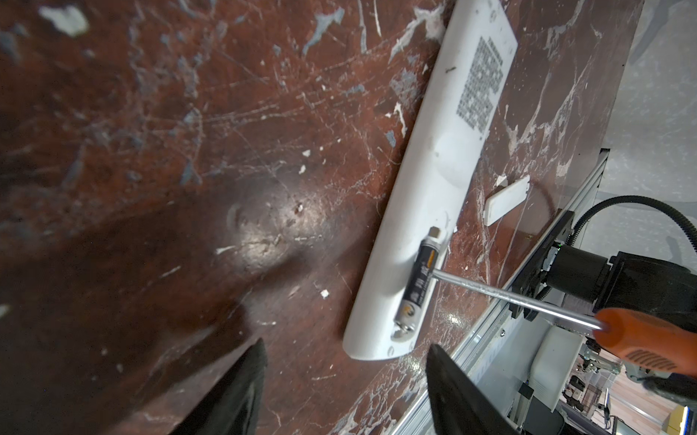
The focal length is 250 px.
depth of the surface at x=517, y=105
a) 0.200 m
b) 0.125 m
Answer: a
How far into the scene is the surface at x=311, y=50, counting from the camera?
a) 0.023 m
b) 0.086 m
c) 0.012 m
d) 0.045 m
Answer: b
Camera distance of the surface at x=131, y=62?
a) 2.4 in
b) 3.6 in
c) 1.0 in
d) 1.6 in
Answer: a
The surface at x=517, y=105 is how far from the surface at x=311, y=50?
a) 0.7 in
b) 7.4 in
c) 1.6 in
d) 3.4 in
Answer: b
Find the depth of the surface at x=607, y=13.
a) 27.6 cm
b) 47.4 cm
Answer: a
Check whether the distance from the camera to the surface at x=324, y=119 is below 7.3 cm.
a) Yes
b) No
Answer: b
